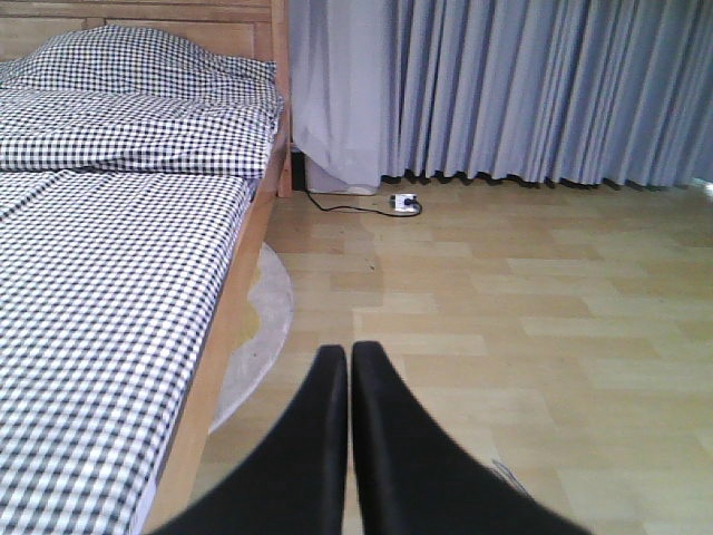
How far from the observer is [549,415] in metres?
1.394

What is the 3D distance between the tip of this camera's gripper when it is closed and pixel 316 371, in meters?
0.022

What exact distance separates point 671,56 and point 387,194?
1.381 meters

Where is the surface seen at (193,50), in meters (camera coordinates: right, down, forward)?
(-0.578, -0.748, 2.135)

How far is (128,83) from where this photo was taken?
1.950m

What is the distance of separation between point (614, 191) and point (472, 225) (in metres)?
0.881

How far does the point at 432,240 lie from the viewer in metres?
2.201

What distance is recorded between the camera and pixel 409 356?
1.572 meters

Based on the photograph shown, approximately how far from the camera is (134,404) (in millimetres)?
717

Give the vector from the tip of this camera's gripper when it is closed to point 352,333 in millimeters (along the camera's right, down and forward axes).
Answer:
(26, 236, 1531)

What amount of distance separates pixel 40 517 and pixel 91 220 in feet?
2.318

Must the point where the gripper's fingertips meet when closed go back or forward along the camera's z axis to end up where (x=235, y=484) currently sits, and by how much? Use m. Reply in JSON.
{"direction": "back", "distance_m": 0.052}

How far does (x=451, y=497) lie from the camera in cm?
6.5

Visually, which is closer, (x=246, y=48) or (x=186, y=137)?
(x=186, y=137)

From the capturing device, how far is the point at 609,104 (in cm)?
253.4

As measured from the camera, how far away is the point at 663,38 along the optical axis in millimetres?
2415

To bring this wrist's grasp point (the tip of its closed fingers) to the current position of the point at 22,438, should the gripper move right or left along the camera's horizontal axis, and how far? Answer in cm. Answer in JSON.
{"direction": "left", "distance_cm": 37.4}

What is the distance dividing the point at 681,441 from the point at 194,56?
1977 millimetres

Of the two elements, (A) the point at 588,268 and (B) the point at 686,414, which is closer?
(B) the point at 686,414

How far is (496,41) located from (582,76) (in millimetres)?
425

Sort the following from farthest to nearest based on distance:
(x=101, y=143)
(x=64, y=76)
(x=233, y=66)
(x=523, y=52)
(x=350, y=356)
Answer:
1. (x=523, y=52)
2. (x=233, y=66)
3. (x=64, y=76)
4. (x=101, y=143)
5. (x=350, y=356)

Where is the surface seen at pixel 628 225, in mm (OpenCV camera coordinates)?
(1216, -83, 2375)

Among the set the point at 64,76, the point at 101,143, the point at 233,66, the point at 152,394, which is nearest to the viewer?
the point at 152,394

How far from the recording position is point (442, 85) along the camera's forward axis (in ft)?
8.159

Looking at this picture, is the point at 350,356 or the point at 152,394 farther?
the point at 152,394

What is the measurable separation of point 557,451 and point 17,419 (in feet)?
3.664

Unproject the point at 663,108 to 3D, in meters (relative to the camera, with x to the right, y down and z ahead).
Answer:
(1.469, -0.628, 2.560)
